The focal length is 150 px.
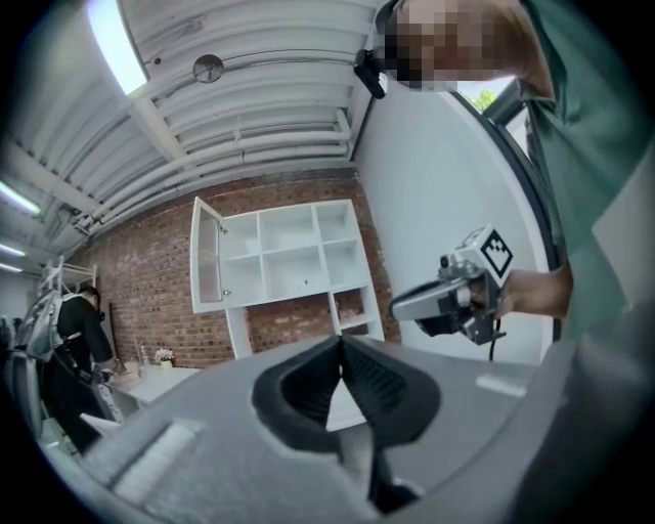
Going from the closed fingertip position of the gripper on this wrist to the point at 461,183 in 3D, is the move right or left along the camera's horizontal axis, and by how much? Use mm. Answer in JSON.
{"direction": "right", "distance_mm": 602}

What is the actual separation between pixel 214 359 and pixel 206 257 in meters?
0.992

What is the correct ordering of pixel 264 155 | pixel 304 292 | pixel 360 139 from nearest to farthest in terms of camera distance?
pixel 304 292 < pixel 264 155 < pixel 360 139

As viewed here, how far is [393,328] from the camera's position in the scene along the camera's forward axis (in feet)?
4.344

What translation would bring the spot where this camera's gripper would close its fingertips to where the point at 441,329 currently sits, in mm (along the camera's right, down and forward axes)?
(143, 43, 69)

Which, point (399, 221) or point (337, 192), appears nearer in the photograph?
point (399, 221)

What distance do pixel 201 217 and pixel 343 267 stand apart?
42.53 inches

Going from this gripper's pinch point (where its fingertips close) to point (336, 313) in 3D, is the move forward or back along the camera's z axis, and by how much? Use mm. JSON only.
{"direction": "forward", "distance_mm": 867}

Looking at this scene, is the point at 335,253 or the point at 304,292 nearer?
the point at 304,292

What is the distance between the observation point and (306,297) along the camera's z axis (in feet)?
4.186

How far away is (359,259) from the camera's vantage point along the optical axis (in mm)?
1134

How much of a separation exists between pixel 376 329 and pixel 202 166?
6.773 ft

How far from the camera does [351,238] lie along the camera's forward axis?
109.9 cm

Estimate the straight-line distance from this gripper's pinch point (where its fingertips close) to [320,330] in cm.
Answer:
125.3

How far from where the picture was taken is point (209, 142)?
1118mm

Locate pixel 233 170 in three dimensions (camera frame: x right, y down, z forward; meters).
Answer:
(-0.971, -0.880, 1.237)

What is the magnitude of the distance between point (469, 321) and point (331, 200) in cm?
153.0

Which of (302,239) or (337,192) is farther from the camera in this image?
(337,192)

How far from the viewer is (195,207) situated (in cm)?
69.1

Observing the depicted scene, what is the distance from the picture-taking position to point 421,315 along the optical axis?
0.160 metres

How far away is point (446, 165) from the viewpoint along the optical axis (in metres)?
0.614

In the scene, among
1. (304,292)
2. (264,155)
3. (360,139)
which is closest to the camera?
(304,292)

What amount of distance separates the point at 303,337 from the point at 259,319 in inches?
15.64

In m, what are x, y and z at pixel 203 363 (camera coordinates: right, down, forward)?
(-1.179, 0.944, 0.998)

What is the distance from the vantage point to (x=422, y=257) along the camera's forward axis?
95.6cm

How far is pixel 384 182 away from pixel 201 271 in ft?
4.760

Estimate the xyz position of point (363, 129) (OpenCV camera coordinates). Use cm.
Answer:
(30.7, -131.0, 126.1)
